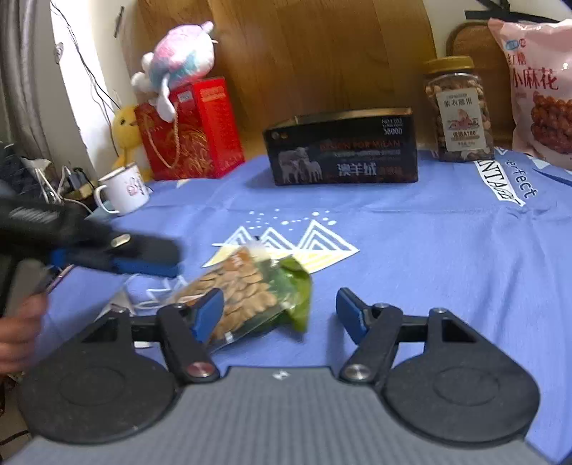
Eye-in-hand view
Input: How far is it from the white mug at (123, 193) over to the plush toy at (178, 60), in metres?
Output: 0.268
Input: Along the viewing direction, how far away is the black box at (343, 150), in metres?
Output: 0.312
Input: How far away from the viewer does the red gift bag at (189, 132) sit, in metres?
Output: 0.470
Input: Who is nearer to the camera, the nut jar at (459, 114) or the white mug at (123, 193)?
Output: nut jar
Input: For the plush toy at (178, 60) and the packet at (246, 286), which is farther from the camera?
Output: plush toy
Input: What's the camera's distance to point (62, 273), in metres?
Output: 0.308
Input: Is point (371, 147) set back farther from the camera than point (246, 197)?
Output: Nope.
